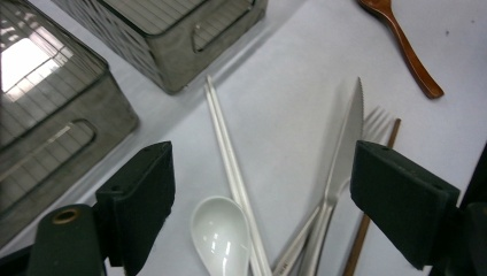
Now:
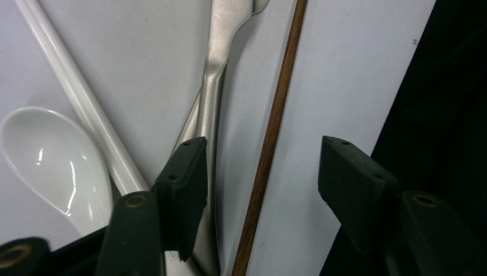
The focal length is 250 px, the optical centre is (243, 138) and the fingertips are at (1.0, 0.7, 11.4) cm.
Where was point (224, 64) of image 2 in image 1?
[336, 201]
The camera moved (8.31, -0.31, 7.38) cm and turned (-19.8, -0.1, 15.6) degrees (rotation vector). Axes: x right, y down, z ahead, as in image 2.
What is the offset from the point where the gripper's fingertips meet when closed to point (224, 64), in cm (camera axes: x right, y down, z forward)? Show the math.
Same point in image 1: (336, 201)
Lens distortion: small
Corrected for the turn = (336, 201) rotated by (19.8, 0.1, -15.6) degrees = (337, 87)
Shift in x = 337 - 224 = 113 px
Pixels from centre = 337 - 243 = 94 px
Depth = (focal length * move right - pixels from centre * move ahead) / shift = (250 * 8.31 - 94 * 7.38) / 113 = (2077.5 - 693.72) / 113 = 1383.78 / 113 = 12.2 cm
Right of the camera = (x - centre x) * depth / focal length = (224 - 243) * 12.2 / 250 = -0.9 cm
Down from the camera = (y - centre y) * depth / focal length = (64 - 138) * 12.2 / 250 = -3.6 cm
Offset = (right, down, depth) - fingertips = (-0.9, -3.6, 12.2) - (1.0, 0.7, 11.4) = (-1.9, -4.3, 0.8) cm
Between the fingers? no
